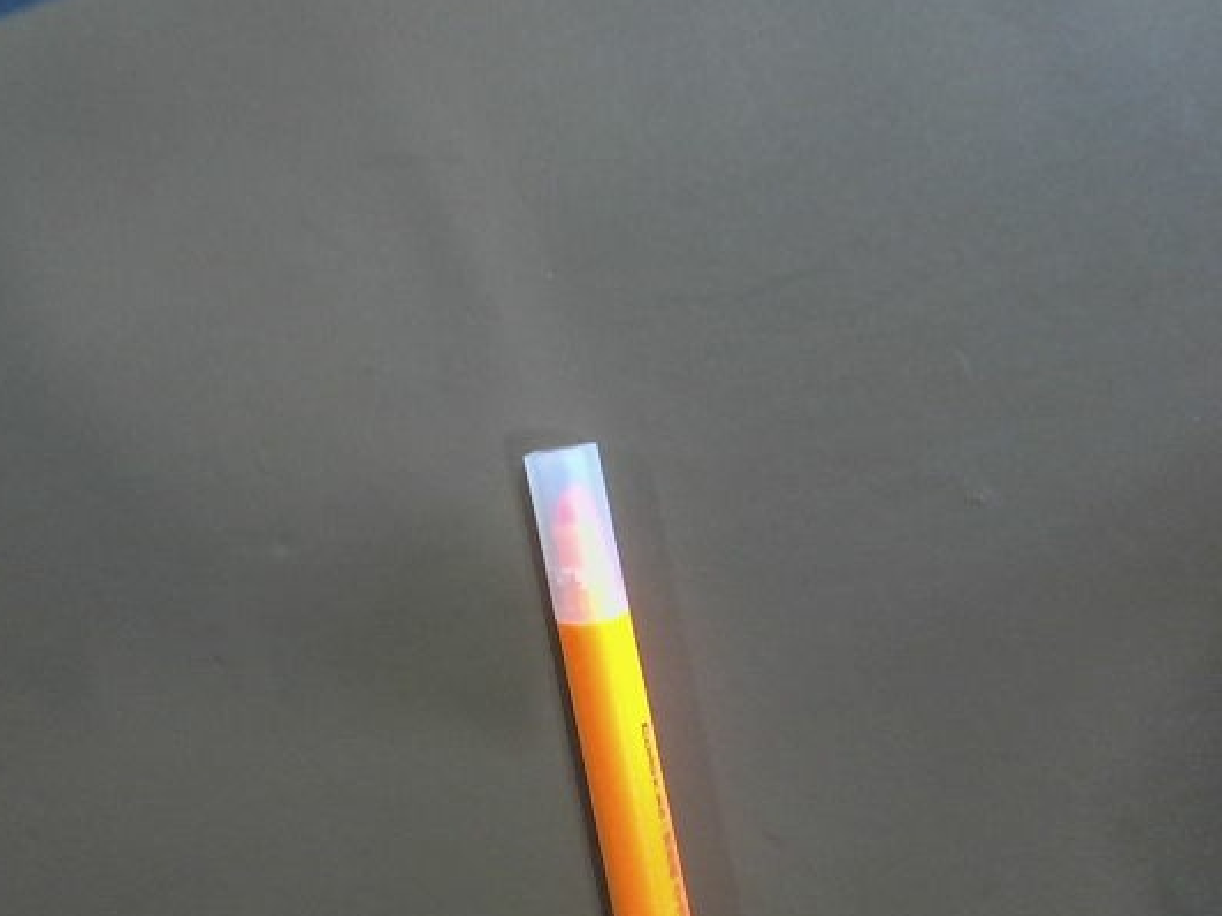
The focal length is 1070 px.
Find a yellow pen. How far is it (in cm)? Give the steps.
Pixel: (564, 477)
Edge pixels: (574, 708), (644, 694)
Apparent span = sqrt((644 - 574)^2 + (708 - 694)^2) = 71 px
Actual span ≈ 1.5 cm
Depth = focal length * actual span / apparent span = 1070 * 1.5 / 71 = 22.6 cm
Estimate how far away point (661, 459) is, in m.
0.22
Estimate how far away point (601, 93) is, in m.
0.22
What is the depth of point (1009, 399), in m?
0.22
